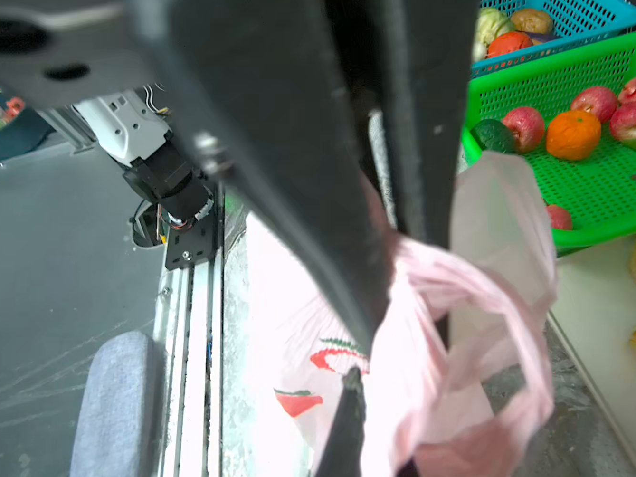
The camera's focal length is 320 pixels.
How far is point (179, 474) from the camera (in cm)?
32.2
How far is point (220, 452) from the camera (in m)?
0.330
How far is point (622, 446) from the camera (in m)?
0.288
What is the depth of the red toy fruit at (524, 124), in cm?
44.7
